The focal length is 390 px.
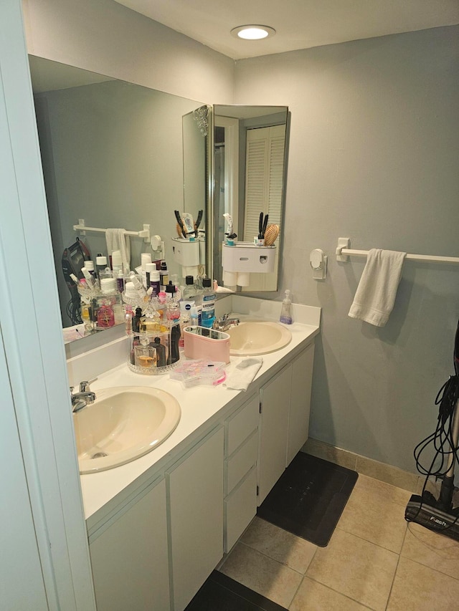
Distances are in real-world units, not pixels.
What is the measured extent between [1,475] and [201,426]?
69 cm

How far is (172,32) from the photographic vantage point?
1.65 metres

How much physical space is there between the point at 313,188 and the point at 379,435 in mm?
1344

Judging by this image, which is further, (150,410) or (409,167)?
(409,167)

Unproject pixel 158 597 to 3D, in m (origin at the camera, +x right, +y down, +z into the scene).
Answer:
(-0.21, 0.86, 1.16)

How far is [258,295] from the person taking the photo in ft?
7.52

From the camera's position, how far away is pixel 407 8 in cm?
143

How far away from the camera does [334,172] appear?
1.92 m

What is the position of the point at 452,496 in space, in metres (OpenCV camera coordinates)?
(1.06, 0.91, 1.87)

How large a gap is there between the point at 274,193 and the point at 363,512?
1673 mm

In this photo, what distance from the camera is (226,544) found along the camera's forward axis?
5.05 feet

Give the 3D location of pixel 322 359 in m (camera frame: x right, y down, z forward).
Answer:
(0.51, 0.30, 2.18)

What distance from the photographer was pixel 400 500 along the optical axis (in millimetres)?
2023

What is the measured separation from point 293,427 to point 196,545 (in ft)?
2.85

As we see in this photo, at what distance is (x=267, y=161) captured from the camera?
203 cm

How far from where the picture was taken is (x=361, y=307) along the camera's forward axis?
6.23 ft

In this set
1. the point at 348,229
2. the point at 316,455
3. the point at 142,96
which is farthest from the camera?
the point at 316,455

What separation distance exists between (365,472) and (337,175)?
1.60 meters

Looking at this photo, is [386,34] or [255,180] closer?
[386,34]

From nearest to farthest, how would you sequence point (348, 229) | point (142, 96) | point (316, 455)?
1. point (142, 96)
2. point (348, 229)
3. point (316, 455)

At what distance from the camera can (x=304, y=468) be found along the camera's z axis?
2.21m

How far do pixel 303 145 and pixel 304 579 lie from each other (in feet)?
6.43

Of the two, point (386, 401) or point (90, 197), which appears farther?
point (386, 401)
